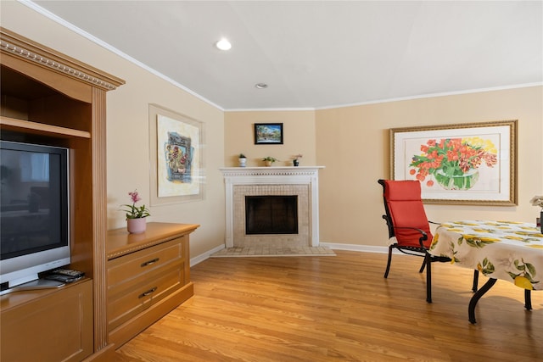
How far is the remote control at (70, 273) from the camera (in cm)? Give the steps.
Edges: (52, 271), (84, 275)
Physical size parallel to the image plane ≈ 19.1 cm
Apparent size = √((84 - 52)² + (275 - 271)²) = 32 px
Focal length ≈ 240 px
Distance = focal length × physical size / apparent size = 240 × 19.1 / 32 = 143.2 cm
